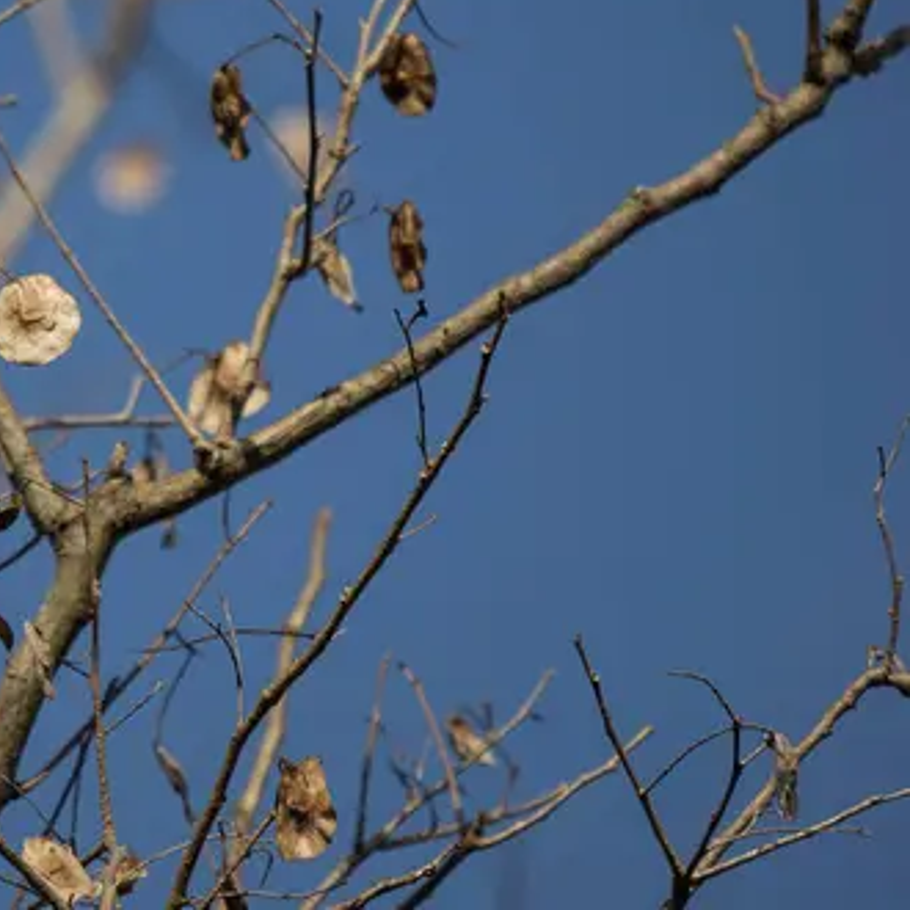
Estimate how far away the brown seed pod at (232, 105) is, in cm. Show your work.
Edges: (221, 64), (244, 160)
Physical span ~ 5.1 cm
Apparent span = sqrt((244 - 221)**2 + (160 - 64)**2) = 99 px
Focal length ~ 14900 px
Depth = focal length * physical span / apparent span = 14900 * 5.1 / 99 = 767.6 cm
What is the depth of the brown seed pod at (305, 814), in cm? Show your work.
Edges: (302, 758), (308, 860)
Physical span ~ 5.2 cm
Apparent span = sqrt((308 - 302)**2 + (860 - 758)**2) = 102 px
Depth = focal length * physical span / apparent span = 14900 * 5.2 / 102 = 759.6 cm
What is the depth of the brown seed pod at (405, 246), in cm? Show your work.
Edges: (404, 200), (410, 293)
Physical span ~ 4.9 cm
Apparent span = sqrt((410 - 404)**2 + (293 - 200)**2) = 93 px
Depth = focal length * physical span / apparent span = 14900 * 4.9 / 93 = 785.1 cm
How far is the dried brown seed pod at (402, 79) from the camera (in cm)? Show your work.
Edges: (407, 31), (407, 116)
Physical span ~ 4.4 cm
Apparent span = 116 - 31 = 85 px
Depth = focal length * physical span / apparent span = 14900 * 4.4 / 85 = 771.3 cm
